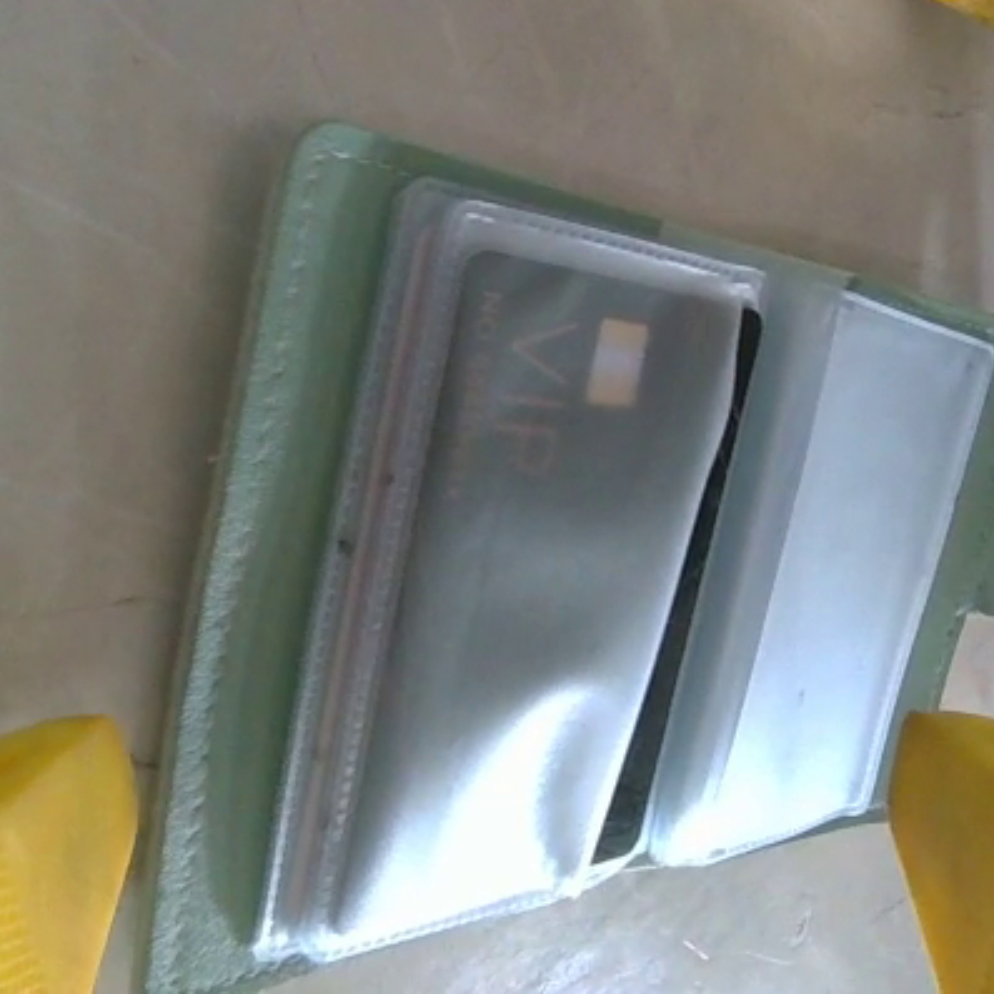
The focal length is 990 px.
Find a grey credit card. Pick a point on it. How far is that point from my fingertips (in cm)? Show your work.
Where the fingertips would meet: pixel (510, 768), depth: about 9.3 cm
Grey credit card: pixel (584, 399), depth: about 11.8 cm
Ahead = object depth - fingertip depth = 11.8 - 9.3 = 2.5 cm
Right of the fingertips: about 0.9 cm
Down from the fingertips: about -3.5 cm
Straight-line distance = sqrt(ahead^2 + right^2 + down^2) = sqrt(2.5^2 + 0.9^2 + (-3.5)^2) = 4.4 cm
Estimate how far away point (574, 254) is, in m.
0.11
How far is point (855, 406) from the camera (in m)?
0.16
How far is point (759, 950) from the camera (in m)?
0.20
